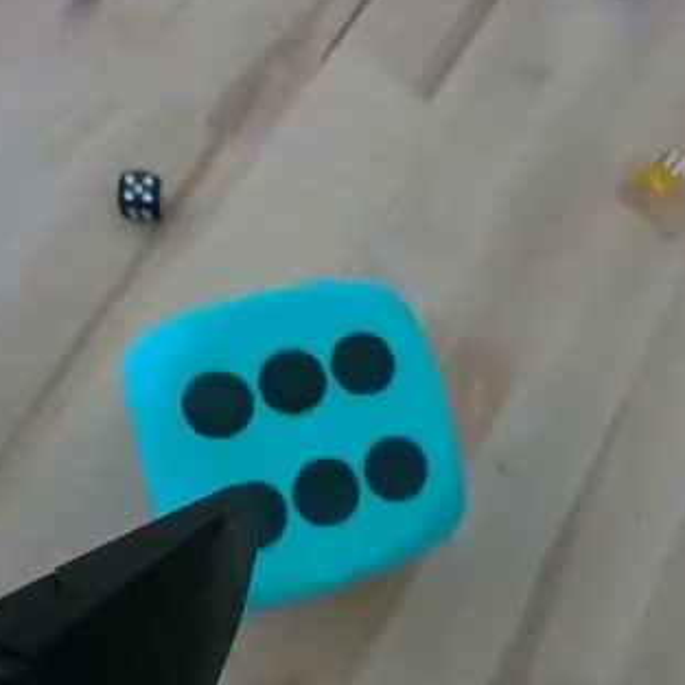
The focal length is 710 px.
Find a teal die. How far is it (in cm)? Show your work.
Location: (287, 384)
Opposite edges: (148, 479), (447, 404)
Apparent span = sqrt((447 - 148)**2 + (479 - 404)**2) = 308 px
Real span ~ 7.7 cm
Depth = focal length * real span / apparent span = 710 * 7.7 / 308 = 17.8 cm
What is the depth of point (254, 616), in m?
0.243
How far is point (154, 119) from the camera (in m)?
0.262
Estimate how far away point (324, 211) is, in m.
0.274
